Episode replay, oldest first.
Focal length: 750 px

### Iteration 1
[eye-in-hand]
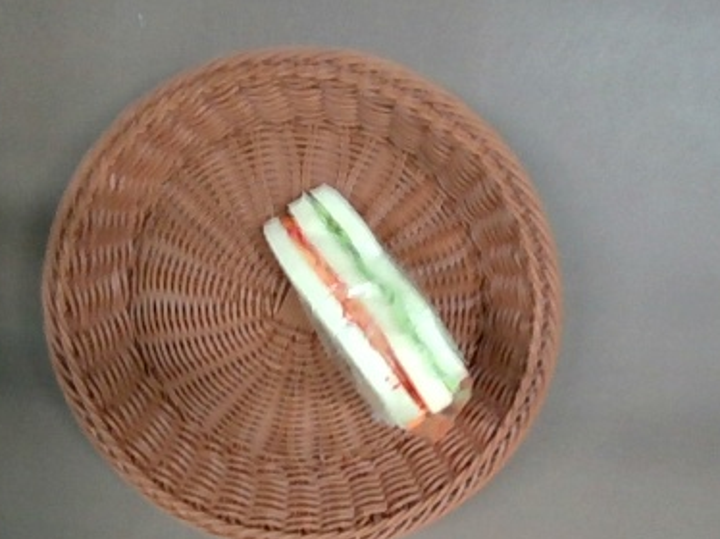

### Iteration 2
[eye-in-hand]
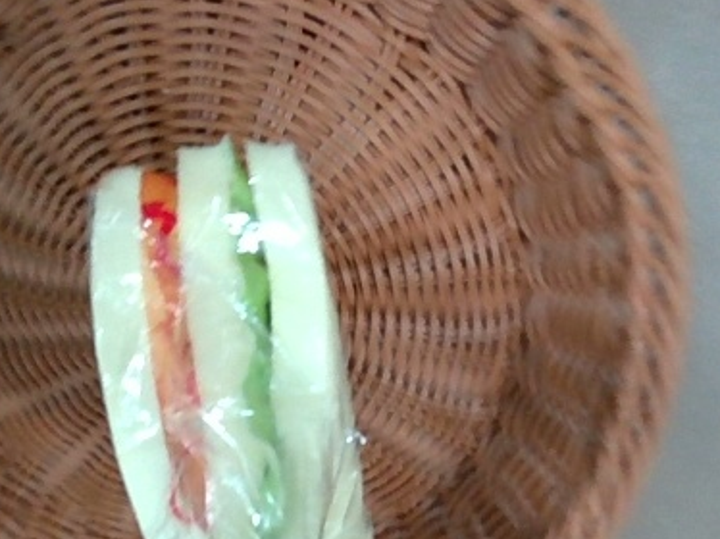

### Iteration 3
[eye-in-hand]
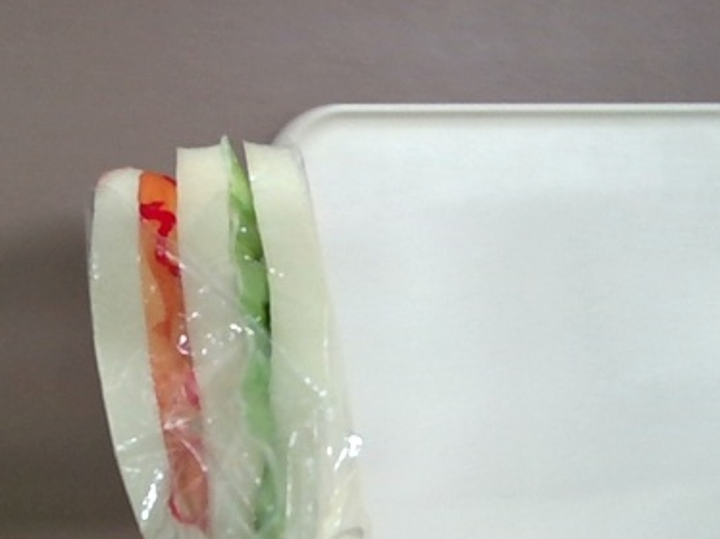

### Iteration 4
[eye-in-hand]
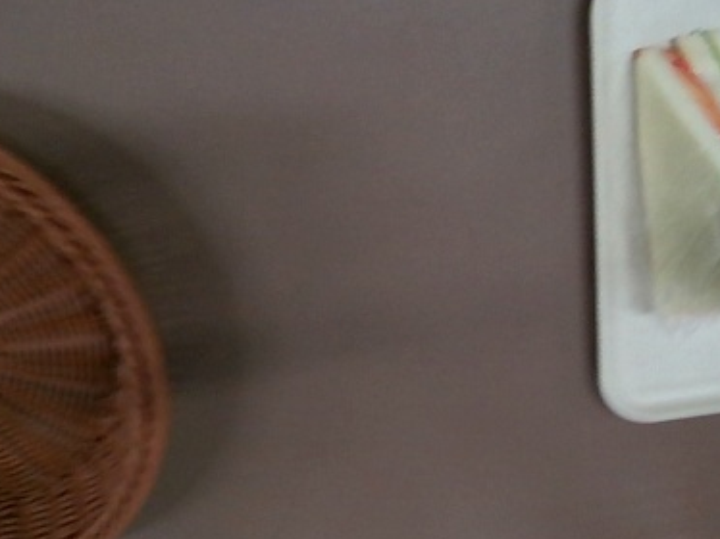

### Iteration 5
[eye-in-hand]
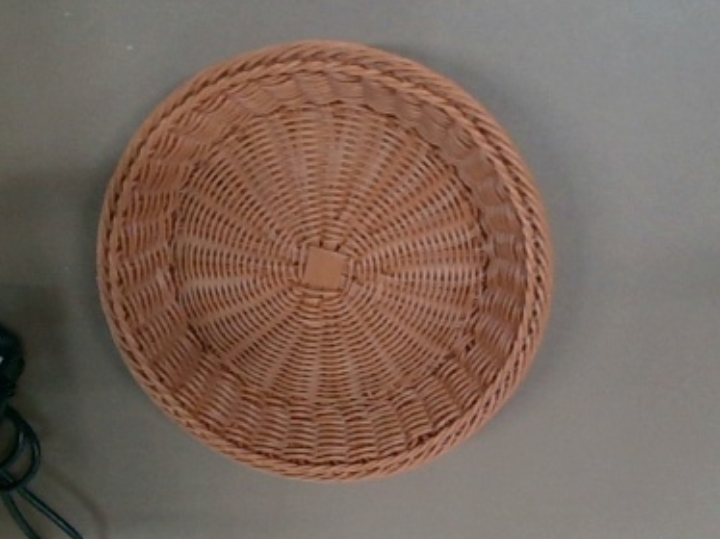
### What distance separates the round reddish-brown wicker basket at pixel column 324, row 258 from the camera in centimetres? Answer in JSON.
{"value_cm": 51.4}

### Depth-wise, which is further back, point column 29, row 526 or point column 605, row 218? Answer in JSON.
{"value": "point column 29, row 526"}

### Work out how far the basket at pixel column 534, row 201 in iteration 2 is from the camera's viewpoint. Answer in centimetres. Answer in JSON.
{"value_cm": 23.4}

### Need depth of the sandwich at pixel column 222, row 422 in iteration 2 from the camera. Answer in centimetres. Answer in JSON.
{"value_cm": 12.9}

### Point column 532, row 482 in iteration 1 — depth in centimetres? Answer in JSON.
{"value_cm": 49.6}

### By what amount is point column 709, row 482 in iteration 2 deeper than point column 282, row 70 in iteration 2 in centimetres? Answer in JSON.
{"value_cm": 3.8}

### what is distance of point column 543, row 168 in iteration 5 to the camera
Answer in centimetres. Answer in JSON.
{"value_cm": 50.7}

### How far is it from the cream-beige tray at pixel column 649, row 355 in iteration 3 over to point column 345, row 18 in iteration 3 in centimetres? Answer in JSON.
{"value_cm": 21.3}

